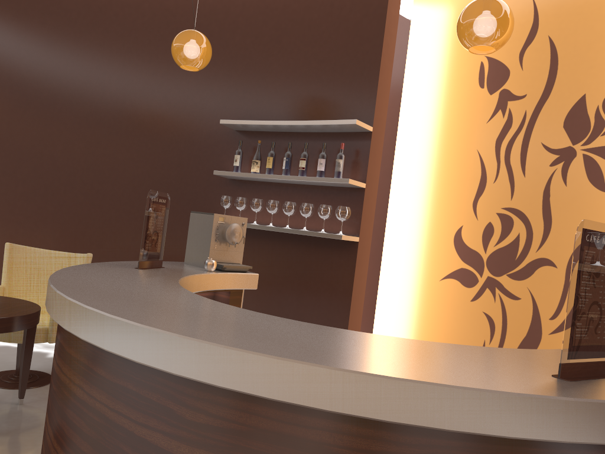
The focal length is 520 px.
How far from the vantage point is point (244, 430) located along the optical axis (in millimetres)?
1266

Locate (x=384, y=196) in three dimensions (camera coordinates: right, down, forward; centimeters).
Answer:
(88, -32, 557)

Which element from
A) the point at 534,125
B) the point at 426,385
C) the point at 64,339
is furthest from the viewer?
the point at 534,125

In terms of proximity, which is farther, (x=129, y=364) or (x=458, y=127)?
(x=458, y=127)

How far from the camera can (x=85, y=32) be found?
523 cm

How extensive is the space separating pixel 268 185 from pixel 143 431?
3.32 m

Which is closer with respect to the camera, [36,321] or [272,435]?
[272,435]

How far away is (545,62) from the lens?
3.95 metres

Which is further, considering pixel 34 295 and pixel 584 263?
pixel 34 295

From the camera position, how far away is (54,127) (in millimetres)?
5239

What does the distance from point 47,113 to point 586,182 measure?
16.0ft

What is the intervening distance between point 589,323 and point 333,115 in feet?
10.4

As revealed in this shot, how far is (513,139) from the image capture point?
407 cm

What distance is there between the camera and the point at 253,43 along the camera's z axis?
4752mm

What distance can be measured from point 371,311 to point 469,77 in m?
2.54

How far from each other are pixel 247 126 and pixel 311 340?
11.0ft

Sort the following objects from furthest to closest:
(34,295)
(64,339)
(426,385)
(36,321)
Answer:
(34,295) > (36,321) > (64,339) > (426,385)

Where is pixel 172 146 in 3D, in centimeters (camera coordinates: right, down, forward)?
(-124, -76, 499)

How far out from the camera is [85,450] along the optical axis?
155cm

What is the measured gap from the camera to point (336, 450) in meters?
1.21

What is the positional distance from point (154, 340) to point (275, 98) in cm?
358

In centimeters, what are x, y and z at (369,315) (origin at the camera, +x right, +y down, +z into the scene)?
(71, 94, 555)

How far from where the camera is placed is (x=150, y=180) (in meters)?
5.04
